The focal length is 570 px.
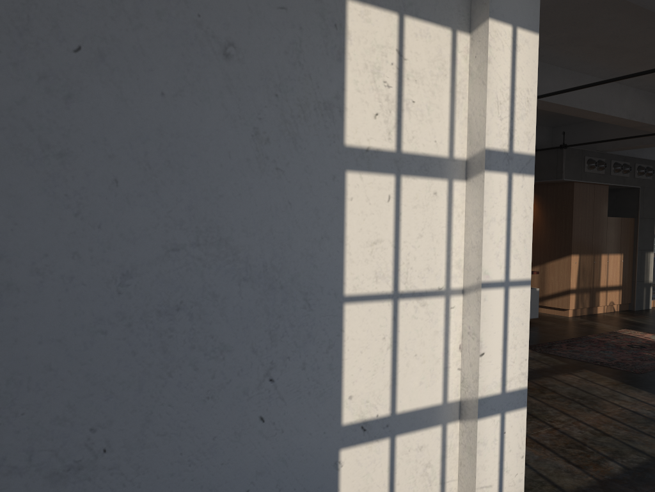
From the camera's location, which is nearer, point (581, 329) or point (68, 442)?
point (68, 442)

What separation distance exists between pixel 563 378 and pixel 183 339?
5.44m

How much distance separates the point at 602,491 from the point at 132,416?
3.09m

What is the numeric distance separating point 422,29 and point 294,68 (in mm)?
795

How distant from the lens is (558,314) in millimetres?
11657

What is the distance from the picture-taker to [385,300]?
2.83m

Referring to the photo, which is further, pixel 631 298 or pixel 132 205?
pixel 631 298

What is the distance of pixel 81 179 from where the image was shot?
2028mm

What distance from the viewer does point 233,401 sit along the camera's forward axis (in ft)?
7.87

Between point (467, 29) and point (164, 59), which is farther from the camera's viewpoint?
point (467, 29)

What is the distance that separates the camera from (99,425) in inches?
82.9

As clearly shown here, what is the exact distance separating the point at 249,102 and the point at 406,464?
1.96 m

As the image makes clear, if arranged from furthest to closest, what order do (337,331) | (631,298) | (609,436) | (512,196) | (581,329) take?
(631,298)
(581,329)
(609,436)
(512,196)
(337,331)

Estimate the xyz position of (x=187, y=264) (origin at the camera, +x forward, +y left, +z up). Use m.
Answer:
(2.26, 0.65, -0.02)

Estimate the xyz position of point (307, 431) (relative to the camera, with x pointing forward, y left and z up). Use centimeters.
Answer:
(261, 20, -80)

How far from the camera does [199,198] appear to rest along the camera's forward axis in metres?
2.27

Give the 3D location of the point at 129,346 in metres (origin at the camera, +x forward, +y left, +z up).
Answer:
(2.15, 0.84, -0.34)

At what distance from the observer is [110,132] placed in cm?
207

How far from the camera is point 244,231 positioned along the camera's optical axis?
239cm

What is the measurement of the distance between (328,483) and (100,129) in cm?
185

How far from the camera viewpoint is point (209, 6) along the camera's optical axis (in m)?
2.25

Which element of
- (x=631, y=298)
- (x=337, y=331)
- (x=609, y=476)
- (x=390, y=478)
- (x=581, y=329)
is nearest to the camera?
(x=337, y=331)

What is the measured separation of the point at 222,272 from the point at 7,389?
2.80 ft
